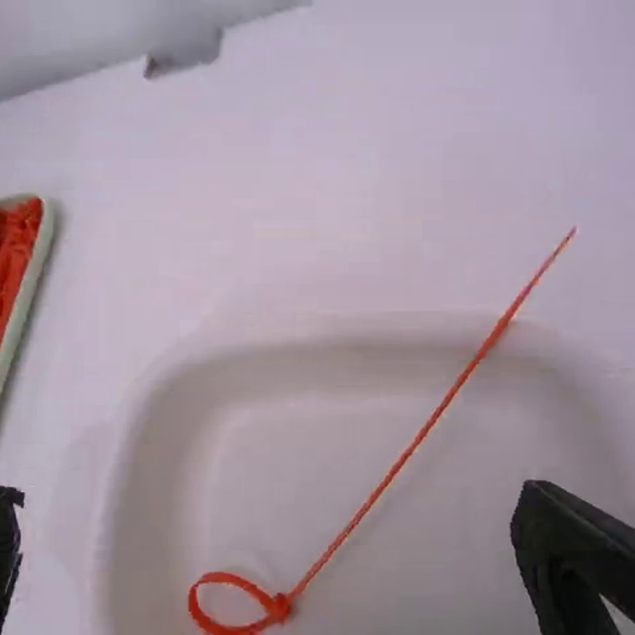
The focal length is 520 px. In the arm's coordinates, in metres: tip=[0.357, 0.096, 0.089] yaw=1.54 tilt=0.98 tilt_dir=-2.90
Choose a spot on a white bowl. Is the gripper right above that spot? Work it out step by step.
White bowl: at (148, 438)
Going straight down, the gripper lands at: (395, 551)
Gap right in the picture: about -0.095 m
Gap up in the picture: about 0.047 m
Picture right, in the arm's axes = (cos(yaw), sin(yaw)) = (cos(1.54), sin(1.54)) = (0.031, 1.000)
Picture up, in the arm's axes = (-sin(yaw), cos(yaw)) = (-1.000, 0.031)
Move = gap right * picture right + gap up * picture up = -0.095 * (0.031, 1.000) + 0.047 * (-1.000, 0.031) = (-0.050, -0.094) m
Goal = tip + move = (0.357, 0.096) + (-0.050, -0.094) = (0.307, 0.002) m
Length of the move = sqrt((-0.050)^2 + (-0.094)^2) = 0.106 m
Lined up (within 0.02 m)? 0.106 >= 0.02, so no
